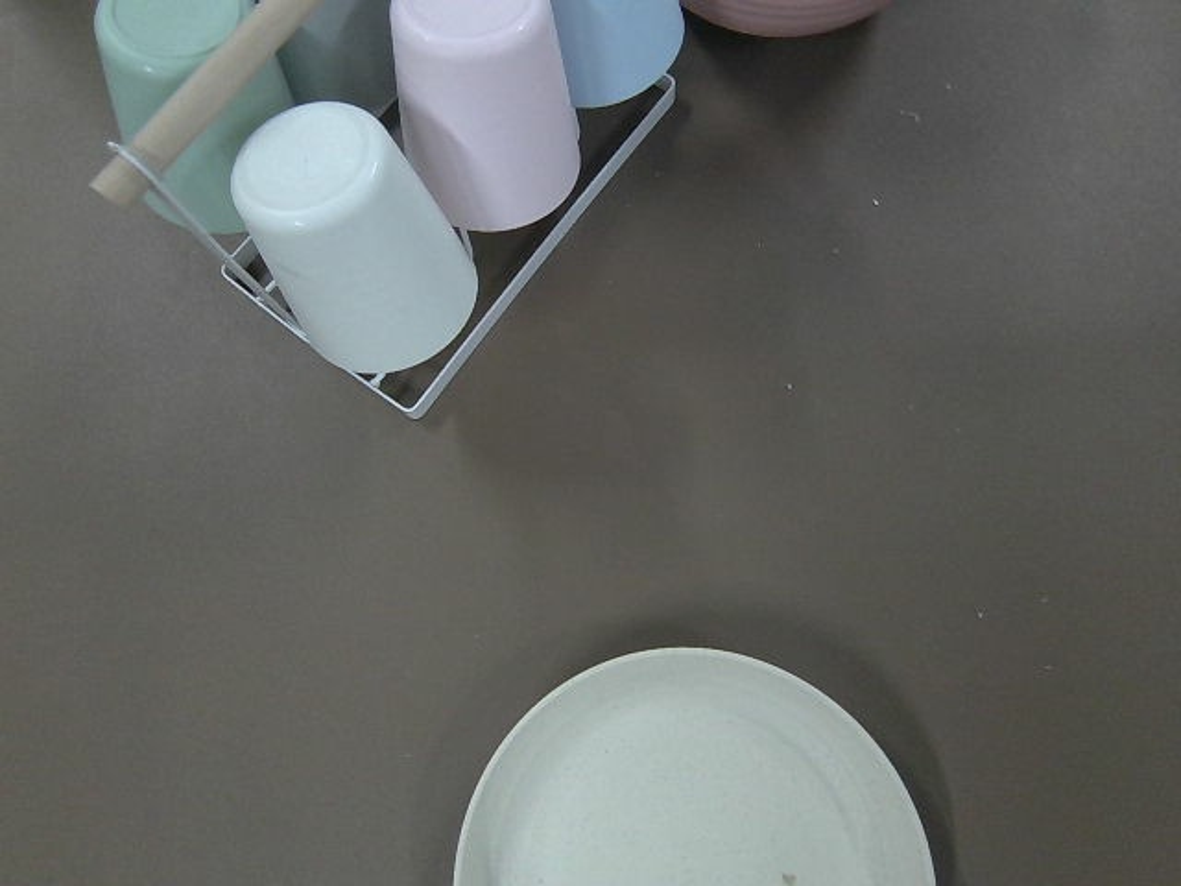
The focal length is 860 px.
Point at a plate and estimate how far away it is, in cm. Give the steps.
Position in the image: (687, 766)
Opposite edges: (488, 766), (892, 766)
Size in the image = 892 - 488 = 404 px
True size ≈ 17.3 cm
Distance = focal length · true size / size in the image = 860 · 17.3 / 404 = 36.8 cm
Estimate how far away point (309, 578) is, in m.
0.420
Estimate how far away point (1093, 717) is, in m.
0.385
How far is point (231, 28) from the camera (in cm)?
30.0
